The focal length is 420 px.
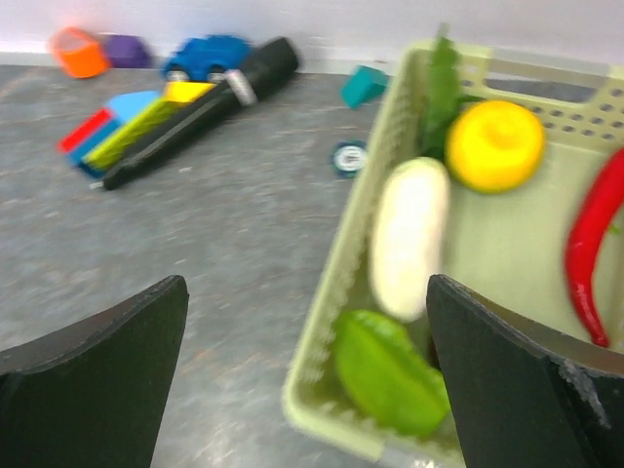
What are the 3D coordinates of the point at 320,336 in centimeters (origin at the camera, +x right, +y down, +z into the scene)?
(0.5, 6.9, 28.2)

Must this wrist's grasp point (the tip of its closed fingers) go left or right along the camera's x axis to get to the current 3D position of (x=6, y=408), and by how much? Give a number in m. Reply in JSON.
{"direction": "left", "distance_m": 0.043}

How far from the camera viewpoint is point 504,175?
32.0 cm

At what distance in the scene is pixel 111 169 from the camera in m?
0.409

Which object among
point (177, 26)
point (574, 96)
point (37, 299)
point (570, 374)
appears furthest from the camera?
point (177, 26)

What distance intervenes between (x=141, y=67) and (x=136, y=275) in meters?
0.256

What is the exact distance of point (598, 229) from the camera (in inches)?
12.23

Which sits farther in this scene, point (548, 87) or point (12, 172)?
point (12, 172)

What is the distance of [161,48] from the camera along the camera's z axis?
491 millimetres

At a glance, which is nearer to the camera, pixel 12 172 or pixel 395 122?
pixel 395 122

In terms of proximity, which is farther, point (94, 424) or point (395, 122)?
point (395, 122)

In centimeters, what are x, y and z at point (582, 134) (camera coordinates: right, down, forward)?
(22.1, -8.2, 34.2)

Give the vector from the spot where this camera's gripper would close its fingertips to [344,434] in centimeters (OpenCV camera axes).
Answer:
(2.1, 9.9, 9.4)

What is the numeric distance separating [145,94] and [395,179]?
27.4cm

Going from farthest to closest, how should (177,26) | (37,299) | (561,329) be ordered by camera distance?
1. (177,26)
2. (37,299)
3. (561,329)

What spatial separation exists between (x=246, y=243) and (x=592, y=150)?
12.13 inches

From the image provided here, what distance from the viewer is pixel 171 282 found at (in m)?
0.134

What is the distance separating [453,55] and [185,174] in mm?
267

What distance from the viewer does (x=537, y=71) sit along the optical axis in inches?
12.05

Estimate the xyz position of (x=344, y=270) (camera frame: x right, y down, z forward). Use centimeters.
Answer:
(2.3, 2.6, 30.1)

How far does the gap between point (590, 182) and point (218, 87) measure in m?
0.341

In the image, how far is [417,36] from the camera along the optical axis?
41.1 centimetres

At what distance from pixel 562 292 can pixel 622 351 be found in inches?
2.12

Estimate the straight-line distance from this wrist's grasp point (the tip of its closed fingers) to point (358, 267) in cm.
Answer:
18.3

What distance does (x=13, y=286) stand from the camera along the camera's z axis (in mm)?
412

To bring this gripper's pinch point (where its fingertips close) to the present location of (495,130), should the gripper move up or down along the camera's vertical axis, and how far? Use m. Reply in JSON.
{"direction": "up", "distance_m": 0.096}

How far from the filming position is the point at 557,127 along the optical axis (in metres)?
0.344
